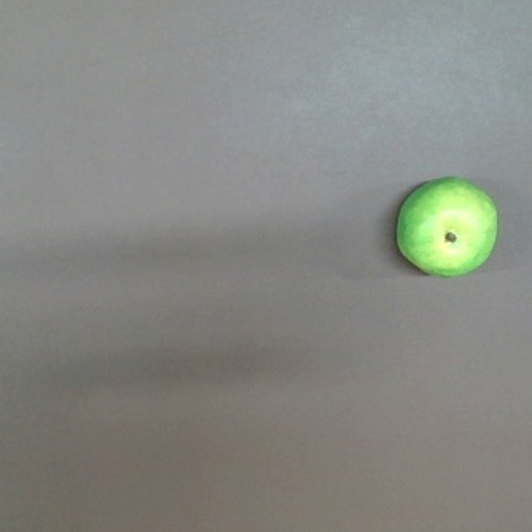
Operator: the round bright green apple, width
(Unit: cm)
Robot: 7.6 cm
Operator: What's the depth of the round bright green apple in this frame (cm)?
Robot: 47.2 cm
